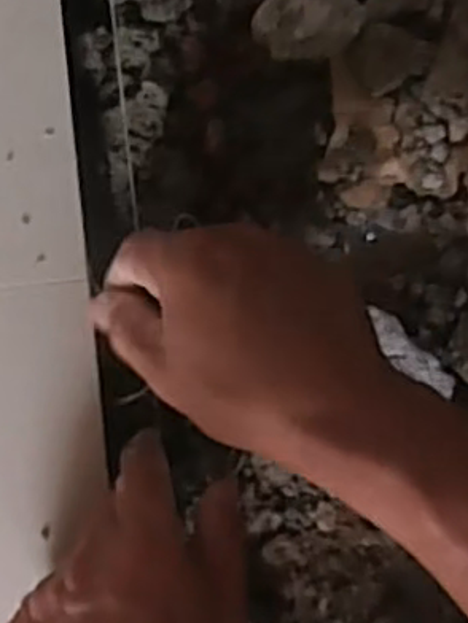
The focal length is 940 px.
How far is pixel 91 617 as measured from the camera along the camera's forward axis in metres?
0.328

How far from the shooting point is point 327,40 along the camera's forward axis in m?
0.397

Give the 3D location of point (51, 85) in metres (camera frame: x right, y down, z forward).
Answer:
(-0.076, -0.094, 0.379)

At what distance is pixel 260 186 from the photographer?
16.14 inches

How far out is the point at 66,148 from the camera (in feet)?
1.254

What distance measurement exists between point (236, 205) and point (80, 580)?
0.549 ft

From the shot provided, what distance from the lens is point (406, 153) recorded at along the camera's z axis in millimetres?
430

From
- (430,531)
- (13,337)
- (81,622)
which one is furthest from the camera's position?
(13,337)

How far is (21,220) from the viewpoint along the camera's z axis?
382 millimetres

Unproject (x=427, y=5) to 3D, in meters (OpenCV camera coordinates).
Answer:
(0.088, -0.140, 0.419)

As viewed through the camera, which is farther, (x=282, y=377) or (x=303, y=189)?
(x=303, y=189)

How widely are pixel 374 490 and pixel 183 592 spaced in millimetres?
83

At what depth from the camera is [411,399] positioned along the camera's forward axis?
0.316 meters

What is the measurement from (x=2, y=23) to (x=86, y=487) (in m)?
0.194

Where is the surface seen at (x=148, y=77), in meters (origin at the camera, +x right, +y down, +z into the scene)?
(-0.037, -0.101, 0.394)

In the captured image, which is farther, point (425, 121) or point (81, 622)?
point (425, 121)

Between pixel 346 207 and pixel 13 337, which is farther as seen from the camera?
pixel 346 207

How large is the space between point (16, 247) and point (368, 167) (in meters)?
0.162

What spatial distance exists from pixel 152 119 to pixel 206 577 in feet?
0.603

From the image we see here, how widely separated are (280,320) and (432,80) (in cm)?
16.4

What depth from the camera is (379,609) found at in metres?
0.443

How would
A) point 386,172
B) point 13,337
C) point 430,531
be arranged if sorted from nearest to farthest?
point 430,531
point 13,337
point 386,172

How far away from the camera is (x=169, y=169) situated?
40.2 centimetres
